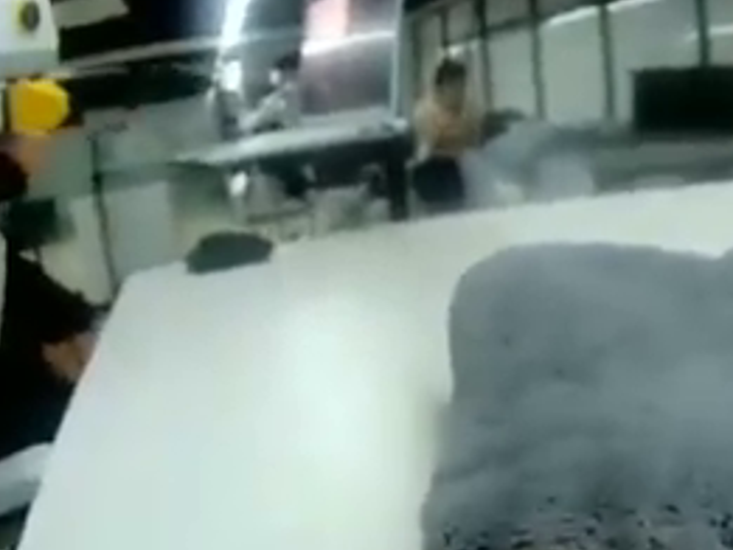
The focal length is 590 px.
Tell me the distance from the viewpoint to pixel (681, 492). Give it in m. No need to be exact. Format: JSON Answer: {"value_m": 0.10}
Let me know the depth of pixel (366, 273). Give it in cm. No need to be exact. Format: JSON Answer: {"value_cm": 54}
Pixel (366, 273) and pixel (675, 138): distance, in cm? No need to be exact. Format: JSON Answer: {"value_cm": 220}
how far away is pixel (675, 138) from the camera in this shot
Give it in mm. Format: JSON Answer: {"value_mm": 2228}
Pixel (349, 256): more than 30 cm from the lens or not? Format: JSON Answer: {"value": true}
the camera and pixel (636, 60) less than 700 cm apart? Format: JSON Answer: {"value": true}
